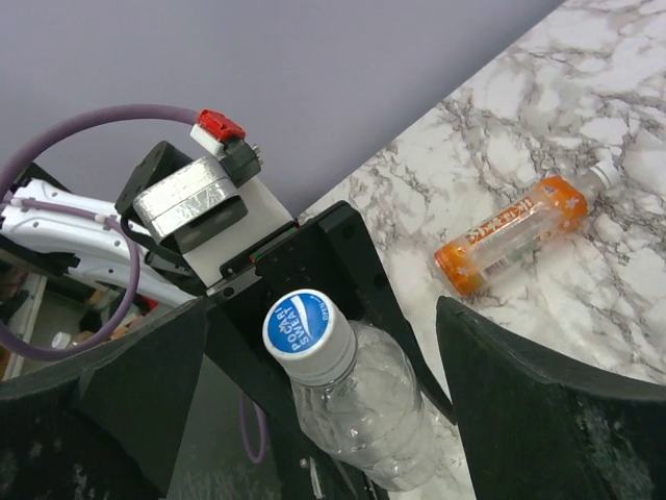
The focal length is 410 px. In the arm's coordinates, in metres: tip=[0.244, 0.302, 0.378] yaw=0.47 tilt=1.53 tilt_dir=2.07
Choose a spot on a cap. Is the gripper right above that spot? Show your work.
Cap: pixel (308, 335)
Where the gripper would land: (325, 309)
Gap right in the picture ≈ -0.005 m
Gap up in the picture ≈ -0.010 m
Picture right, in the arm's axes = (cos(yaw), sin(yaw)) = (cos(0.47), sin(0.47)) = (0.892, 0.453)
Picture up, in the arm's axes = (-sin(yaw), cos(yaw)) = (-0.453, 0.892)
Move = gap right * picture right + gap up * picture up = -0.005 * (0.892, 0.453) + (-0.010) * (-0.453, 0.892) = (0.000, -0.011) m
Goal = tip + move = (0.244, 0.302) + (0.000, -0.011) = (0.244, 0.291) m
Distance to move = sqrt(0.000^2 + (-0.011)^2) = 0.011 m
Lined up (within 0.02 m)? 0.011 < 0.02, so yes
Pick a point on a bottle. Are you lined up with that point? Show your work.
Bottle: pixel (361, 411)
Where the gripper would land: (325, 309)
Gap right in the picture ≈ -0.012 m, ignoring height (the point only appears right of the landing spot because of the viewpoint)
Gap up in the picture ≈ -0.024 m
Picture right, in the arm's axes = (cos(yaw), sin(yaw)) = (cos(0.47), sin(0.47)) = (0.892, 0.453)
Picture up, in the arm's axes = (-sin(yaw), cos(yaw)) = (-0.453, 0.892)
Move = gap right * picture right + gap up * picture up = -0.012 * (0.892, 0.453) + (-0.024) * (-0.453, 0.892) = (0.000, -0.027) m
Goal = tip + move = (0.244, 0.302) + (0.000, -0.027) = (0.244, 0.275) m
Distance to move = sqrt(0.000^2 + (-0.027)^2) = 0.027 m
Lined up (within 0.02 m)? 0.027 >= 0.02, so no
